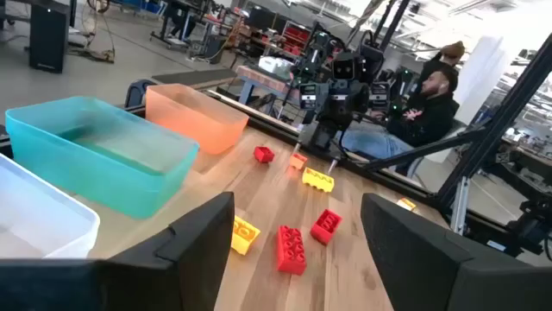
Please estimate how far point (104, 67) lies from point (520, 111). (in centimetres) About 390.5 centimetres
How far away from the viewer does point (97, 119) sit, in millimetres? About 409 millimetres
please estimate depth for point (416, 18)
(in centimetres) About 407.8 centimetres
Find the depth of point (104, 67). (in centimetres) About 333.6 centimetres
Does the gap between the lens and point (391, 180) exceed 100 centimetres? No
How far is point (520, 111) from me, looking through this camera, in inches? About 24.5 inches
